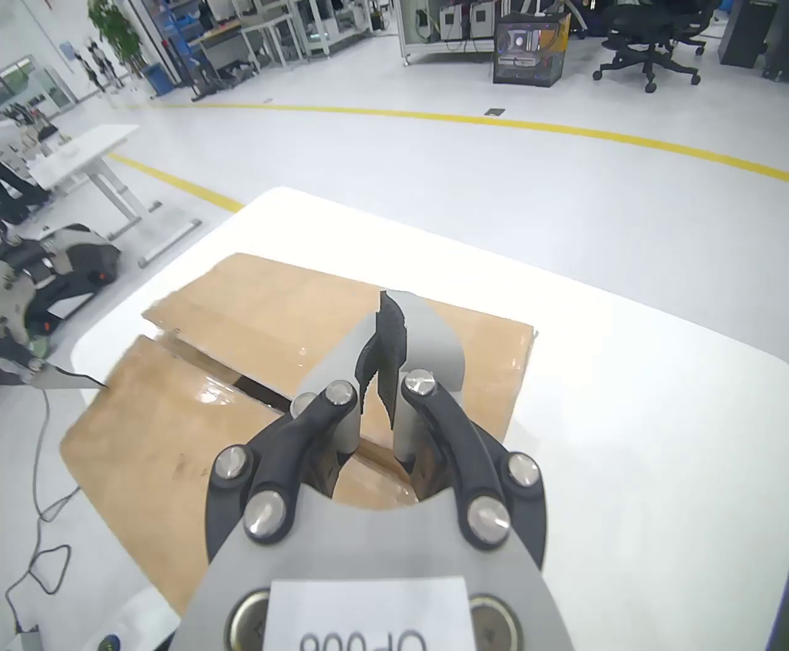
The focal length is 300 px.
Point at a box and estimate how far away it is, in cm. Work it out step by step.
Location: (530, 44)
Edges: (529, 84), (533, 15)
Size in pixels = √((533 − 529)² + (84 − 15)²) = 69 px
True size ≈ 43.9 cm
Depth = focal length × true size ÷ size in pixels = 300 × 43.9 ÷ 69 = 190.9 cm
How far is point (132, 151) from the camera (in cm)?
336.7
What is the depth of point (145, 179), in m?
2.690
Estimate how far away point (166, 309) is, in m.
0.284
